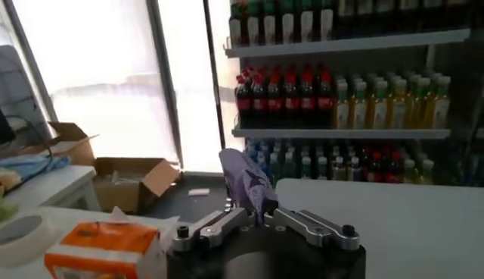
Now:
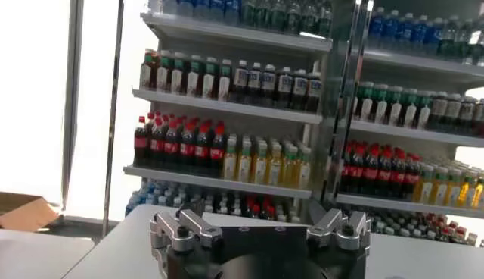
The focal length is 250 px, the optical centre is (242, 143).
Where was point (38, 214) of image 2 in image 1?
[166, 172]
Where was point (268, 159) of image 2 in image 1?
[390, 99]
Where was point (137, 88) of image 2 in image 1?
[229, 47]
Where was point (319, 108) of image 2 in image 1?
[464, 19]
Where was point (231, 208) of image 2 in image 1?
[347, 156]
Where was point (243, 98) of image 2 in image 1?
[354, 30]
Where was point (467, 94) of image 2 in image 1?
out of view
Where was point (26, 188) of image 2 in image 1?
[150, 152]
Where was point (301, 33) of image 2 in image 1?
out of view
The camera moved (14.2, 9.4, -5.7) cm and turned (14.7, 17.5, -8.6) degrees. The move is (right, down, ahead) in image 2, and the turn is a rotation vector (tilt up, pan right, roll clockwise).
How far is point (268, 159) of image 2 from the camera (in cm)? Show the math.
Match in image 1: (390, 99)
Lens distortion: small
Corrected for the turn = (390, 99) rotated by (-14.7, -17.5, 8.6) degrees = (300, 180)
Parallax in x = 300 - 268 = 32 px
Pixels from centre = 300 - 242 = 58 px
Depth = (focal length · move right - pixels from centre · move ahead) / parallax = (250 · 14.2 - 58 · (-5.7)) / 32 = (3550 - (-330.6)) / 32 = 3880.6 / 32 = 121.3 cm
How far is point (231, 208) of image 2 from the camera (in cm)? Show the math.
Match in image 1: (347, 156)
Lens distortion: small
Corrected for the turn = (347, 156) rotated by (-14.7, -17.5, 8.6) degrees = (260, 229)
Parallax in x = 260 - 231 = 29 px
Pixels from centre = 260 - 242 = 18 px
Depth = (focal length · move right - pixels from centre · move ahead) / parallax = (250 · 14.2 - 18 · (-5.7)) / 29 = (3550 - (-102.6)) / 29 = 3652.6 / 29 = 126.0 cm
